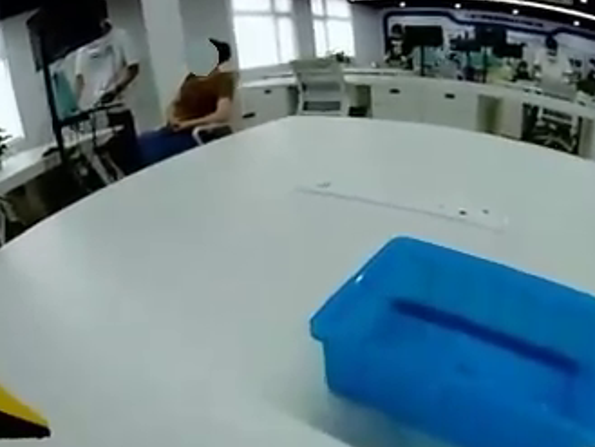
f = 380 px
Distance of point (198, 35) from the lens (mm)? 4052 millimeters
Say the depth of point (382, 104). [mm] 2685 millimeters
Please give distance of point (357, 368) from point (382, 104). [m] 2.739 meters
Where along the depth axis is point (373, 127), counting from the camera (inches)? 36.4 inches
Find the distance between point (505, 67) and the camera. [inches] 163.5 inches
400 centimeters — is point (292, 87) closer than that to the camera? Yes
